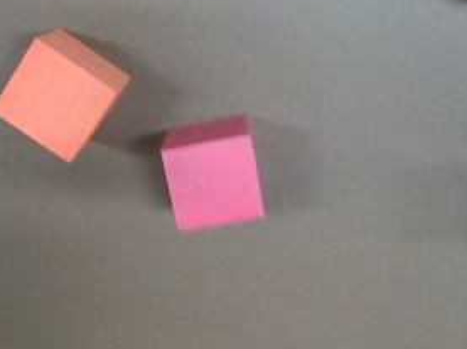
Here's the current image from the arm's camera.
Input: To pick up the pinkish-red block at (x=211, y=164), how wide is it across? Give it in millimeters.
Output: 60 millimeters
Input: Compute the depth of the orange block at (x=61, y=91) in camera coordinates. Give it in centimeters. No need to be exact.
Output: 42 centimeters
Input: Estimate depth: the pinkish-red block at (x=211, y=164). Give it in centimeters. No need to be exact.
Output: 43 centimeters
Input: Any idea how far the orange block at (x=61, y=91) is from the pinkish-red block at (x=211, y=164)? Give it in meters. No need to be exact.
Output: 0.11 meters
